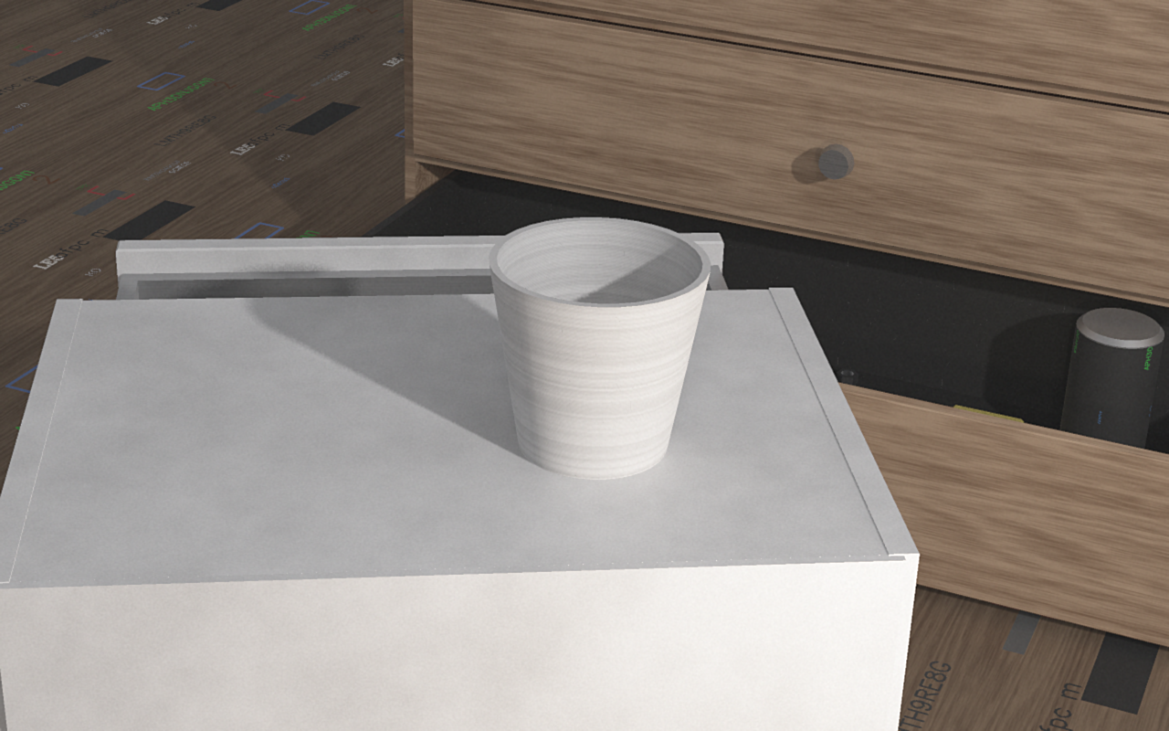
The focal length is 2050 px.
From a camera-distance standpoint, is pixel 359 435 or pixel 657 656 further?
pixel 359 435

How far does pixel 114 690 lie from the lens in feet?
2.29

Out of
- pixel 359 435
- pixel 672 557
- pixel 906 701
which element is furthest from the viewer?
pixel 906 701

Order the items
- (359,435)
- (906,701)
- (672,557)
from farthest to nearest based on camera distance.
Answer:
1. (906,701)
2. (359,435)
3. (672,557)

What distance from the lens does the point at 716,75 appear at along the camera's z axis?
63.68 inches

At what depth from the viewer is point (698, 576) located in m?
0.70

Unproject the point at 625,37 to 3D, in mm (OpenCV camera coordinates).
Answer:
(32, -261, 1637)

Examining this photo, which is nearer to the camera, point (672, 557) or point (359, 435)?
point (672, 557)

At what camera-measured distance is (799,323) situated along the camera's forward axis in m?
0.88

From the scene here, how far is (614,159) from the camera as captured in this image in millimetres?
1685

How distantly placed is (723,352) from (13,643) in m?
0.32

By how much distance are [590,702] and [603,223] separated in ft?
0.59

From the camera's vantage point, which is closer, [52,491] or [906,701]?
[52,491]

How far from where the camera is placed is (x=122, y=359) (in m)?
0.83

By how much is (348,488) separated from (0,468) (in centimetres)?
91.9

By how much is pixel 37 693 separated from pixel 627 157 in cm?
104.6

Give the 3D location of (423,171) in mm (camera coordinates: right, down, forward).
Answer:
(-141, -170, 1798)

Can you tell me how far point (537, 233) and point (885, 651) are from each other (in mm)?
200

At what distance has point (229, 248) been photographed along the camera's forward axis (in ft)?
3.16

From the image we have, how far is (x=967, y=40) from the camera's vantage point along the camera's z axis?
1.52 meters

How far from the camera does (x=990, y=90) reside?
1.53m

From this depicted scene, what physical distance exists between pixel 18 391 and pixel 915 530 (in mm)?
753

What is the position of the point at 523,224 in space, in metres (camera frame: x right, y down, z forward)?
(-0.054, -0.126, 1.830)
